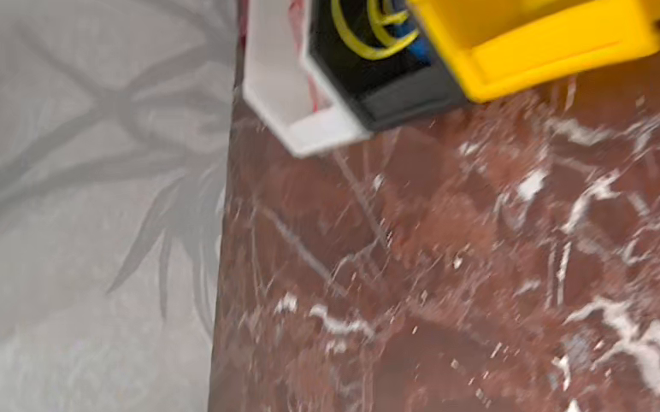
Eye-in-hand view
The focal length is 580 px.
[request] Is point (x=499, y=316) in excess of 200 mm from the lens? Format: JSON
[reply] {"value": true}
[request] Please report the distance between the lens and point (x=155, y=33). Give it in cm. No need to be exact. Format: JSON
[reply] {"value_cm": 85}
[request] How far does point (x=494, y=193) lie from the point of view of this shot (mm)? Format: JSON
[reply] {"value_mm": 354}
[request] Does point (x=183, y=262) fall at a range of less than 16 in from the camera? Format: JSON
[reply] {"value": false}
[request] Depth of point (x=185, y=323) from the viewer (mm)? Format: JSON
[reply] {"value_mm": 858}
